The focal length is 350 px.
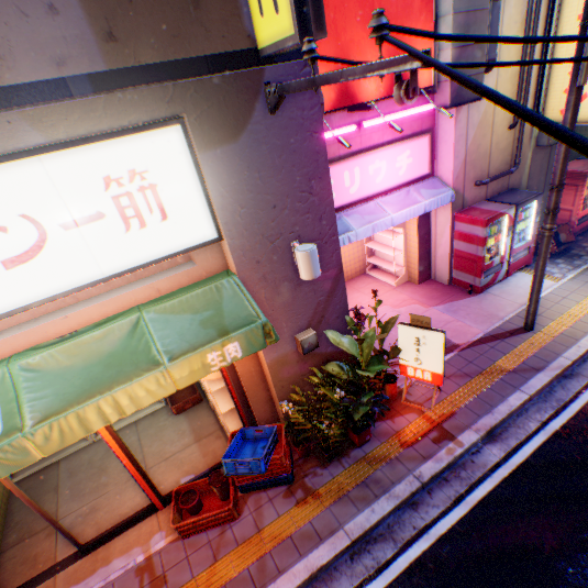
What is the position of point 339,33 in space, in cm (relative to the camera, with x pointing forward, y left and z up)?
(580, -74, 409)

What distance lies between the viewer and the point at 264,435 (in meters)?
5.86

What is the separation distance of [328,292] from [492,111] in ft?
21.9

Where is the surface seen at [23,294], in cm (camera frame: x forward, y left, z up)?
(368, 269, -2)

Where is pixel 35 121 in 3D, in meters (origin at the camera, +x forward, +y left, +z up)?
(3.22, 2.18, 1.45)

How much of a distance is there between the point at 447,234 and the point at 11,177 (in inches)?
348

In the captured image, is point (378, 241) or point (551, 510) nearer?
point (551, 510)

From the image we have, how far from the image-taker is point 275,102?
12.8 feet

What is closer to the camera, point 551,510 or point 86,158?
point 86,158

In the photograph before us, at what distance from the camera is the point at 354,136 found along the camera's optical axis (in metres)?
7.44

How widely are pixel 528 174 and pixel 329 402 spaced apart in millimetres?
9108

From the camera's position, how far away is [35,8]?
3.02 m

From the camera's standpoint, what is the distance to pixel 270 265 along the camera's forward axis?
189 inches

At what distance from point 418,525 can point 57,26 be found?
692 cm

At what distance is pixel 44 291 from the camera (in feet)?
12.3

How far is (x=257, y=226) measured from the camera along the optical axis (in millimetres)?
4517

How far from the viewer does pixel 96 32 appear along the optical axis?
10.6ft

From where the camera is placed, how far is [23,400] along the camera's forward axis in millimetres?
3522

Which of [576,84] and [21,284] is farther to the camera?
[576,84]

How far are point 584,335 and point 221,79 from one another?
8.29 m

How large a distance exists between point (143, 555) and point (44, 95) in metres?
5.96

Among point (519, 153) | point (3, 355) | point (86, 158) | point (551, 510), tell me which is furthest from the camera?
point (519, 153)

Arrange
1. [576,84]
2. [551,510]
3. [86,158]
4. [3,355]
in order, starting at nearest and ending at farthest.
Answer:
[86,158]
[3,355]
[551,510]
[576,84]
